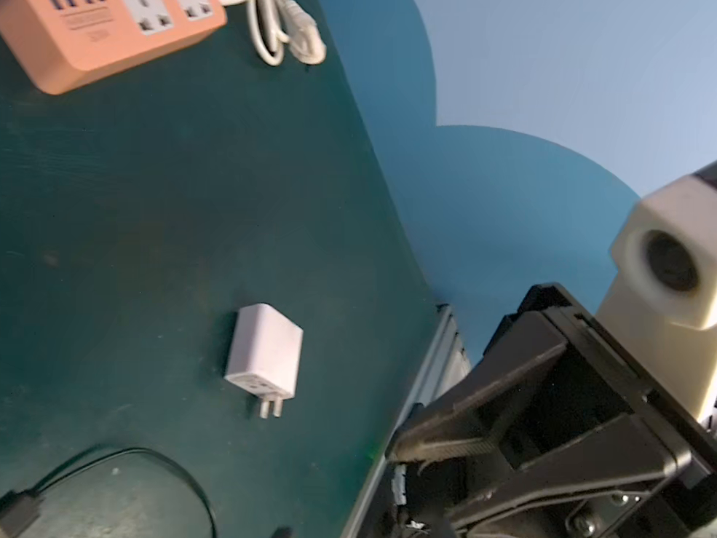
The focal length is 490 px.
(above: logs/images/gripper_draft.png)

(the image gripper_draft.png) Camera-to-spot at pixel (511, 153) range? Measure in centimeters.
60.2 cm.
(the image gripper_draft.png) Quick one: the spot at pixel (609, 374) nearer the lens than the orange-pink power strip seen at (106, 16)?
Yes.
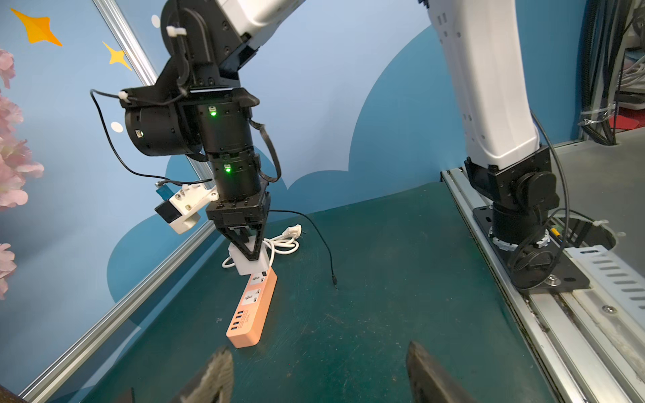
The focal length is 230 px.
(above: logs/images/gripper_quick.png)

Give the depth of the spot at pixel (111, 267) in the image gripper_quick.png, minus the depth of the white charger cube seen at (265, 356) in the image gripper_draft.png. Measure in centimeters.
15.5 cm.
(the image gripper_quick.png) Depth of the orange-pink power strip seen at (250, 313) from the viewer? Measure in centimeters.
38.6 cm.
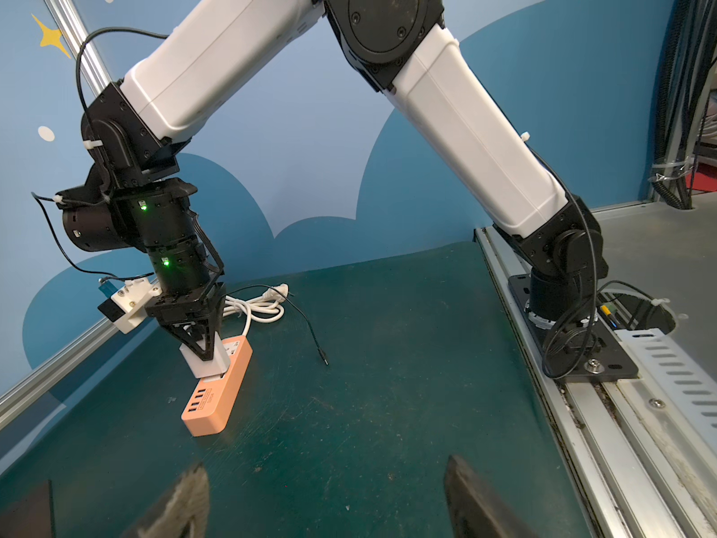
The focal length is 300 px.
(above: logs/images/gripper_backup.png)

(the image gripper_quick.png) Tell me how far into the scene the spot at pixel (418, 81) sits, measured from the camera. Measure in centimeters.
50.6 cm.
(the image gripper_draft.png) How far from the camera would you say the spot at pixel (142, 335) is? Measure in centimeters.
29.0 cm.
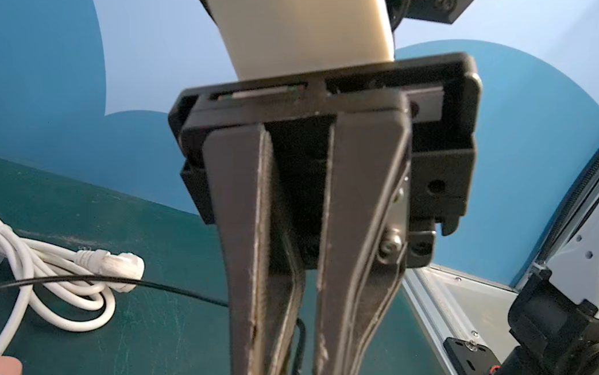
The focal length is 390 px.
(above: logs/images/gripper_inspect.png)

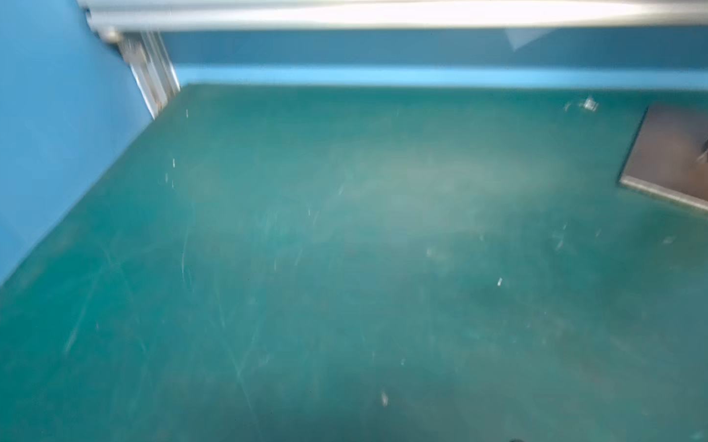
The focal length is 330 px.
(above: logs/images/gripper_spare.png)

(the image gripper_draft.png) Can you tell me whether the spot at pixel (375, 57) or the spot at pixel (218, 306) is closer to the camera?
The spot at pixel (218, 306).
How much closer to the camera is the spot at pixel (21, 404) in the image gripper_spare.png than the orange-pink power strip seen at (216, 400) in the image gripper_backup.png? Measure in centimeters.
20.0 cm.
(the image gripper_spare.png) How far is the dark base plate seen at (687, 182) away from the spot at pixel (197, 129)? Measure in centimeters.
40.6 cm.
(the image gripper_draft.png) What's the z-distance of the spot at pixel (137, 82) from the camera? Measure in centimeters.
32.0 cm.
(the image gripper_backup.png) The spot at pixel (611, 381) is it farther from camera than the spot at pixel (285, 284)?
No.
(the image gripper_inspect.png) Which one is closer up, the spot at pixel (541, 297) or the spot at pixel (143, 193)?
The spot at pixel (541, 297).
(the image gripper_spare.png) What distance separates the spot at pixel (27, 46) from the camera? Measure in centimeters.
28.4 cm.
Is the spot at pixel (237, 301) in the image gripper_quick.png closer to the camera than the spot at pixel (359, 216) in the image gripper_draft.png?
Yes.
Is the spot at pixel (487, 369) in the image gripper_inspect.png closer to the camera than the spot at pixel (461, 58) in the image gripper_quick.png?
No.
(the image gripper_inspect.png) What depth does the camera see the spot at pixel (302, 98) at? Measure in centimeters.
12.7 cm.
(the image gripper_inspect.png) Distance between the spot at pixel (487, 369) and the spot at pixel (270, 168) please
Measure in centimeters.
43.1 cm.
